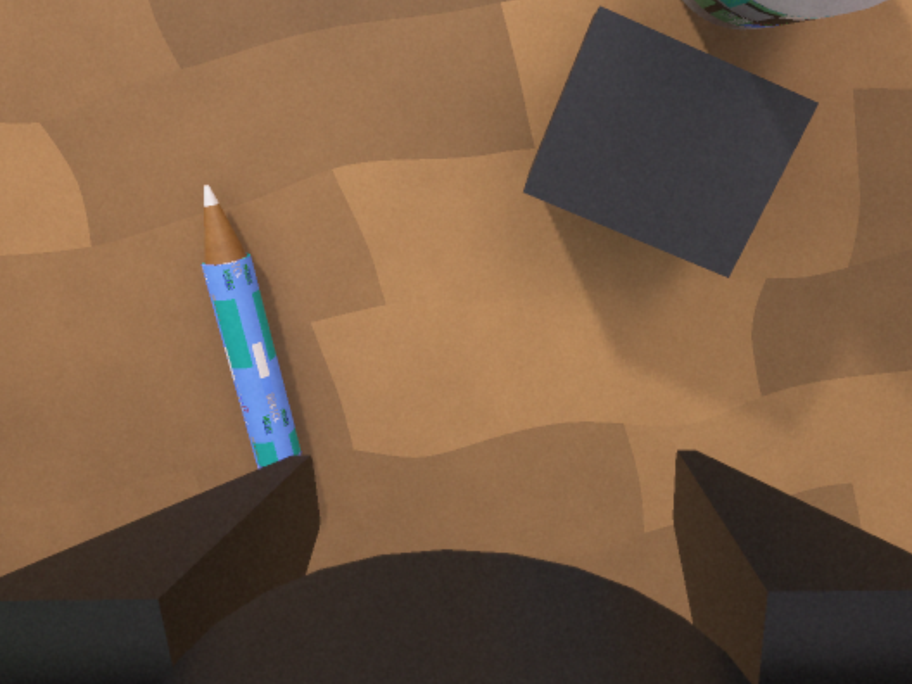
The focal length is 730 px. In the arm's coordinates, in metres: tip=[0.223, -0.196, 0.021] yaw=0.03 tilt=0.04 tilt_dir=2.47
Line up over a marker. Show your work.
Marker: at (246, 339)
Going straight down, the gripper lands at: (524, 300)
Gap right in the image ≈ -0.091 m
Gap up in the image ≈ -0.008 m
Image right, in the arm's axes = (cos(yaw), sin(yaw)) = (cos(0.03), sin(0.03)) = (1.000, 0.030)
Image up, in the arm's axes = (-sin(yaw), cos(yaw)) = (-0.030, 1.000)
Move = gap right × image right + gap up × image up = -0.091 × (1.000, 0.030) + (-0.008) × (-0.030, 1.000) = (-0.091, -0.011) m
Target = tip + move = (0.223, -0.196) + (-0.091, -0.011) = (0.132, -0.207) m
Distance to move = √((-0.091)² + (-0.011)²) = 0.092 m
Lined up to begin with (within 0.02 m)? 0.092 ≥ 0.02, so no
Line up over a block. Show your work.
Block: at (665, 142)
Going straight down, the gripper lands at: (524, 300)
Gap right in the image ≈ 0.040 m
Gap up in the image ≈ 0.057 m
Image right, in the arm's axes = (cos(yaw), sin(yaw)) = (cos(0.03), sin(0.03)) = (1.000, 0.030)
Image up, in the arm's axes = (-sin(yaw), cos(yaw)) = (-0.030, 1.000)
Move = gap right × image right + gap up × image up = 0.040 × (1.000, 0.030) + 0.057 × (-0.030, 1.000) = (0.038, 0.058) m
Target = tip + move = (0.223, -0.196) + (0.038, 0.058) = (0.261, -0.138) m
Distance to move = √(0.038² + 0.058²) = 0.069 m
Lined up to begin with (within 0.02 m)? 0.069 ≥ 0.02, so no
